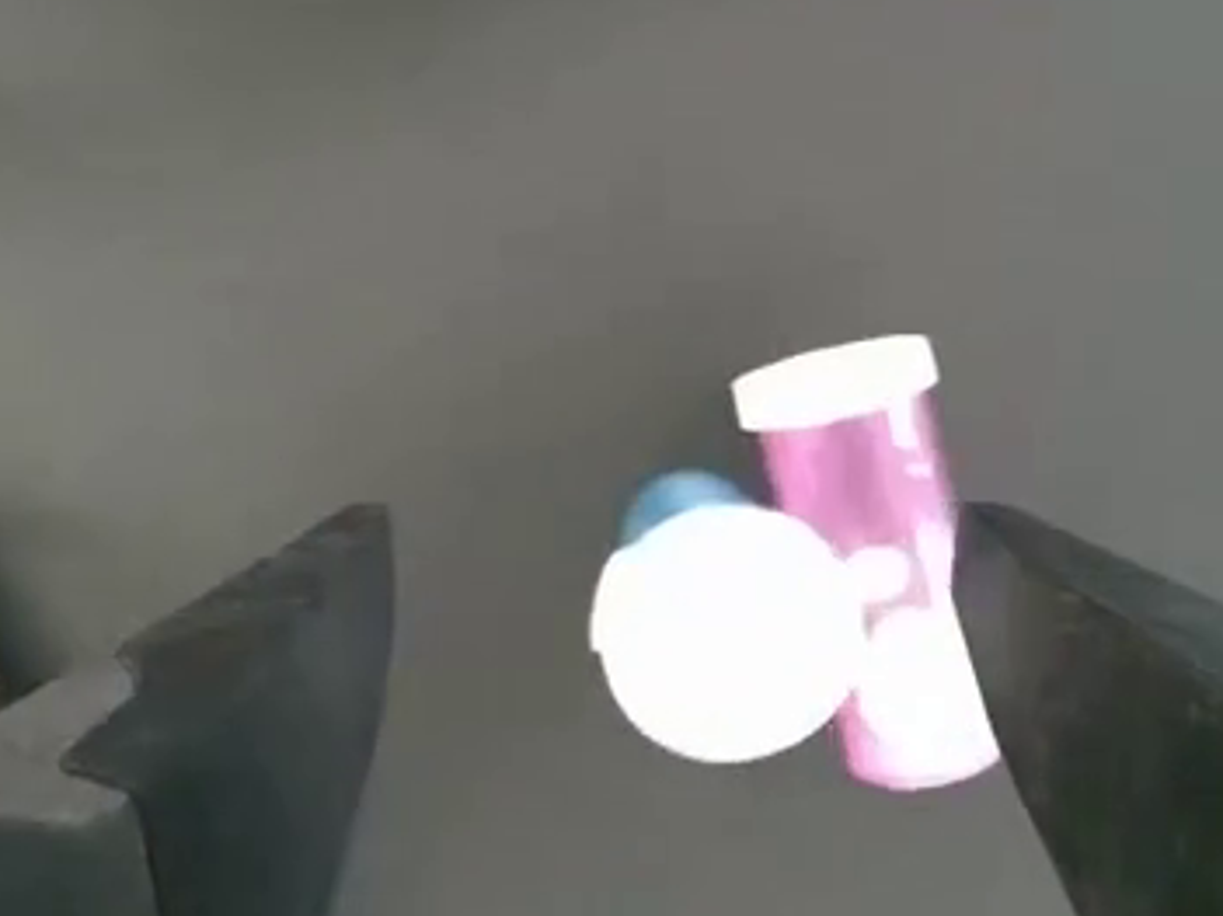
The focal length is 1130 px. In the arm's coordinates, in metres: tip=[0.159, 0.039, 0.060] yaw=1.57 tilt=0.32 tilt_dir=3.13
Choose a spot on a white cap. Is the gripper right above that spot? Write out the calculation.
White cap: pixel (726, 635)
Spot straight below the gripper: (659, 536)
Error right in the image ≈ 0.007 m
Error up in the image ≈ -0.010 m
Image right, in the arm's axes = (cos(yaw), sin(yaw)) = (cos(1.57), sin(1.57)) = (0.001, 1.000)
Image up, in the arm's axes = (-sin(yaw), cos(yaw)) = (-1.000, 0.001)
Move = error right · image right + error up · image up = 0.007 · (0.001, 1.000) + (-0.010) · (-1.000, 0.001) = (0.010, 0.007) m
Target = tip + move = (0.159, 0.039) + (0.010, 0.007) = (0.169, 0.046) m
Length of the move = √(0.010² + 0.007²) = 0.012 m
Lined up (within 0.02 m)? 0.012 < 0.02, so yes
